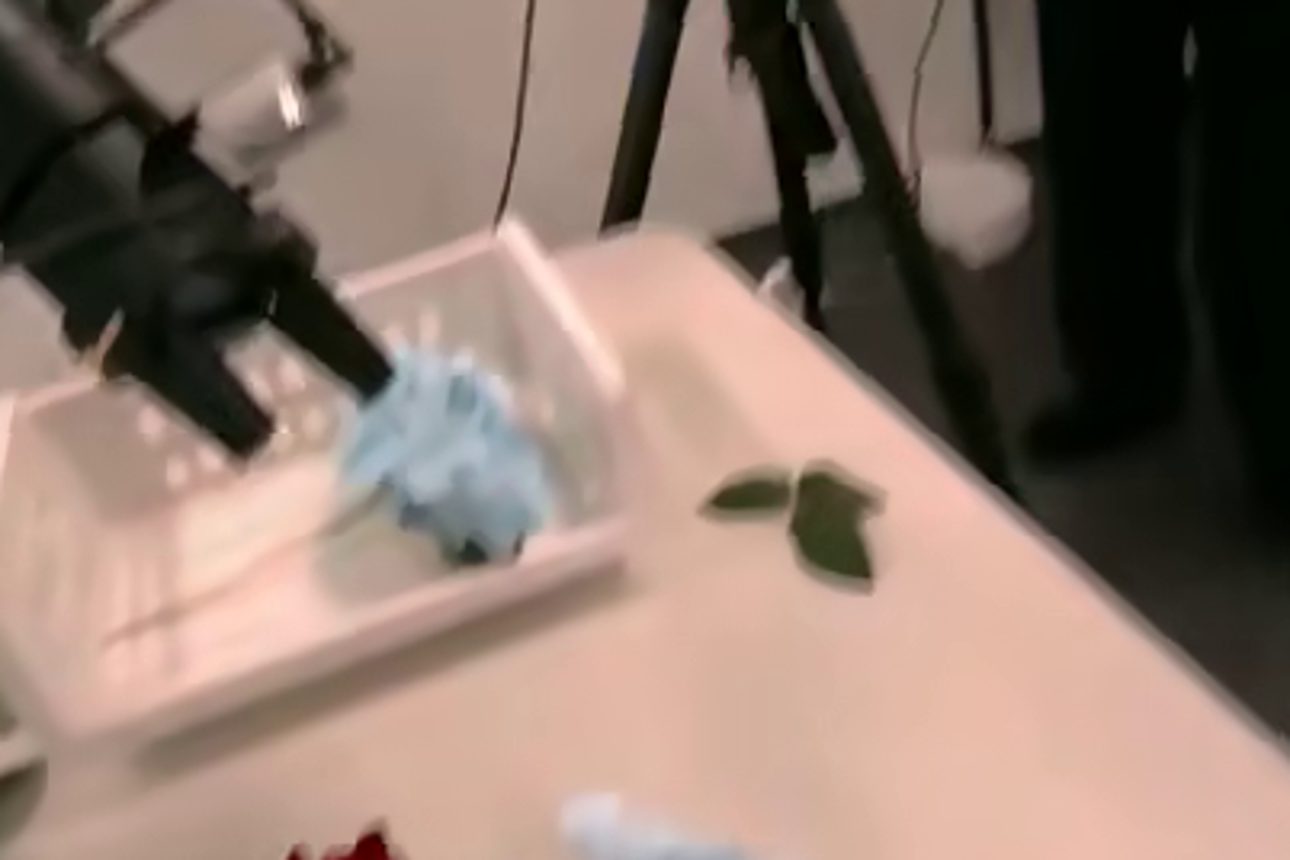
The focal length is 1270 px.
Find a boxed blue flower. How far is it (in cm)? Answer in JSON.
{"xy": [444, 454], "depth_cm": 73.2}
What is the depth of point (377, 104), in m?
2.244
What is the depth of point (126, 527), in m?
0.867
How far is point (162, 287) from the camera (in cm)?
46.6
